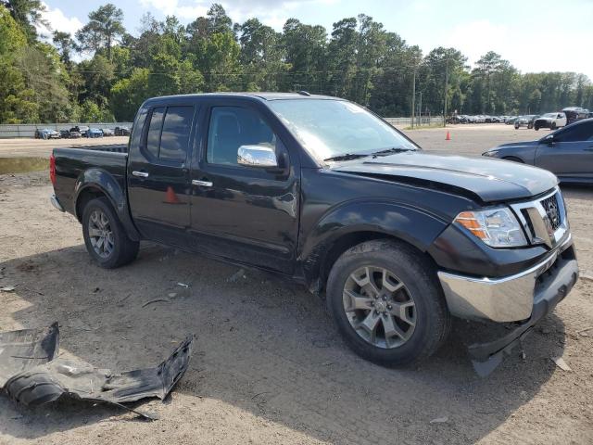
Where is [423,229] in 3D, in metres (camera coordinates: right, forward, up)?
(0.80, 3.14, -0.04)

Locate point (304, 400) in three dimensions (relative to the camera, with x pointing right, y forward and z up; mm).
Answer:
(50, 3168, -1124)

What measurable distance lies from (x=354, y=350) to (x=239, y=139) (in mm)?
1983

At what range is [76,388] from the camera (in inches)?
123

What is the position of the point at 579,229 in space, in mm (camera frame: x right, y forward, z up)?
(3973, 7020, -98)

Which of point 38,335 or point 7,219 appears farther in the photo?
point 7,219

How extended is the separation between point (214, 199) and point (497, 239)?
7.74 ft

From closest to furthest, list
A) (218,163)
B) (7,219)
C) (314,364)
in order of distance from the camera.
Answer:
(314,364)
(218,163)
(7,219)

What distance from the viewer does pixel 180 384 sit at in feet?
11.0

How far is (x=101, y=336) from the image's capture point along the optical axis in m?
4.09

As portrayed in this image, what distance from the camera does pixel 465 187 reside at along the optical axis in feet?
10.3

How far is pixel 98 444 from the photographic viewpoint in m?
2.76

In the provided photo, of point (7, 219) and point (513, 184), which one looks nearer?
point (513, 184)

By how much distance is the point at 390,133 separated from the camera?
4848 mm

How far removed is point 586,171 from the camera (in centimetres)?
970

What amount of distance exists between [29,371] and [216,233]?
1.81m

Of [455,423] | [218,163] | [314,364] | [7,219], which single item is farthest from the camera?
[7,219]

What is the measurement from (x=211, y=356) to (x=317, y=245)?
1.15m

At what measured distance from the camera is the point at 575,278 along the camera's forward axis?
3602 millimetres

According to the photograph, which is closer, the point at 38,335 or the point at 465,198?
the point at 465,198

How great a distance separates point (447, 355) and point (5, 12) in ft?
308

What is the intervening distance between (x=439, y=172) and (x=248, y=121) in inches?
65.5

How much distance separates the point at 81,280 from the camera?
5.48m
